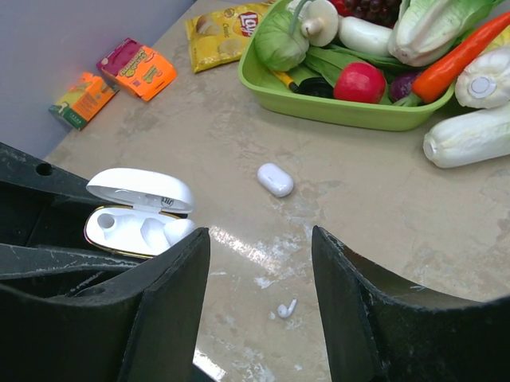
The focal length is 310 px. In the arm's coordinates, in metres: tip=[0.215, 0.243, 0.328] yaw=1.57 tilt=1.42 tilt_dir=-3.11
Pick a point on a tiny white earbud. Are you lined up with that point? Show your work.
Tiny white earbud: at (284, 312)
Going straight down, the gripper lands at: (308, 328)
Offset right in the image: about -0.030 m
Offset up in the image: about 0.019 m
Image right, in the arm's axes = (cos(yaw), sin(yaw)) = (cos(1.57), sin(1.57)) = (0.001, 1.000)
Image up, in the arm's axes = (-sin(yaw), cos(yaw)) = (-1.000, 0.001)
Move = offset right * image right + offset up * image up = -0.030 * (0.001, 1.000) + 0.019 * (-1.000, 0.001) = (-0.019, -0.030) m
New position = tip + move = (0.215, 0.243) + (-0.019, -0.030) = (0.196, 0.213) m
Length of the move = sqrt((-0.019)^2 + (-0.030)^2) = 0.036 m
Lined up (within 0.02 m)? 0.036 >= 0.02, so no
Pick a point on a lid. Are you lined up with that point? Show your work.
Lid: at (153, 191)
Going straight down, the gripper lands at: (308, 328)
Offset right in the image: about -0.045 m
Offset up in the image: about 0.015 m
Image right, in the arm's axes = (cos(yaw), sin(yaw)) = (cos(1.57), sin(1.57)) = (0.001, 1.000)
Image up, in the arm's axes = (-sin(yaw), cos(yaw)) = (-1.000, 0.001)
Move = offset right * image right + offset up * image up = -0.045 * (0.001, 1.000) + 0.015 * (-1.000, 0.001) = (-0.015, -0.045) m
New position = tip + move = (0.215, 0.243) + (-0.015, -0.045) = (0.200, 0.198) m
Length of the move = sqrt((-0.015)^2 + (-0.045)^2) = 0.047 m
Lined up (within 0.02 m)? 0.047 >= 0.02, so no
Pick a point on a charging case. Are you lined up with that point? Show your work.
Charging case: at (139, 227)
Going straight down, the gripper lands at: (308, 328)
Offset right in the image: about -0.058 m
Offset up in the image: about 0.004 m
Image right, in the arm's axes = (cos(yaw), sin(yaw)) = (cos(1.57), sin(1.57)) = (0.001, 1.000)
Image up, in the arm's axes = (-sin(yaw), cos(yaw)) = (-1.000, 0.001)
Move = offset right * image right + offset up * image up = -0.058 * (0.001, 1.000) + 0.004 * (-1.000, 0.001) = (-0.004, -0.058) m
New position = tip + move = (0.215, 0.243) + (-0.004, -0.058) = (0.211, 0.185) m
Length of the move = sqrt((-0.004)^2 + (-0.058)^2) = 0.058 m
Lined up (within 0.02 m)? 0.058 >= 0.02, so no
